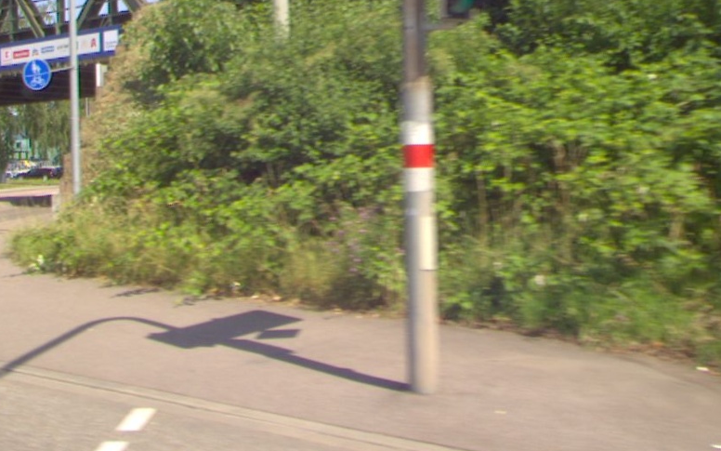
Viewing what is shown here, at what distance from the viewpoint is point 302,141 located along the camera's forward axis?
11137 millimetres

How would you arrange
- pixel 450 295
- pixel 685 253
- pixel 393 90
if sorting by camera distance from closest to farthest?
1. pixel 685 253
2. pixel 450 295
3. pixel 393 90

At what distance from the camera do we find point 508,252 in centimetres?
876

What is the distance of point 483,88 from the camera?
11525 millimetres

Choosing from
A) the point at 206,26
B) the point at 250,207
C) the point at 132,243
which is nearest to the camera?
the point at 250,207

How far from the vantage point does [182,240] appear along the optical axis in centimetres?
1034

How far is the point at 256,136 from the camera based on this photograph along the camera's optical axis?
11.3 metres

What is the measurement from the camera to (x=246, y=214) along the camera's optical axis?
36.1ft

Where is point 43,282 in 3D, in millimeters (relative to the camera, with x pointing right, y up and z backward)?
(-4057, -692, -11563)

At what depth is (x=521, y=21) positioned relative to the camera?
48.3ft

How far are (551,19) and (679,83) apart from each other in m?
3.05

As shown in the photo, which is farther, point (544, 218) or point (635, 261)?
point (544, 218)

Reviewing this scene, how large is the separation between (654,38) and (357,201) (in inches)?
208

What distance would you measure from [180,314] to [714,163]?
17.4ft

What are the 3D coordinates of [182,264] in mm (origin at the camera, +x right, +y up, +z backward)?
(-2065, -426, -10528)

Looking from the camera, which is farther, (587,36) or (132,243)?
(587,36)

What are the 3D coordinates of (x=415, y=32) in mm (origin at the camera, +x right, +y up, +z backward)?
(728, 2485, -12068)

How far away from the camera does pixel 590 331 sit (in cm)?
780

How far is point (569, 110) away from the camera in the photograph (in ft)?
30.5

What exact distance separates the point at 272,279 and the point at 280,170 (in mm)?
1691

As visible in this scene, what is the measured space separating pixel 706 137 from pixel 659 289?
55.8 inches

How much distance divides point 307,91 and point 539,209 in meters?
3.25

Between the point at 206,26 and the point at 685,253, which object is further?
the point at 206,26
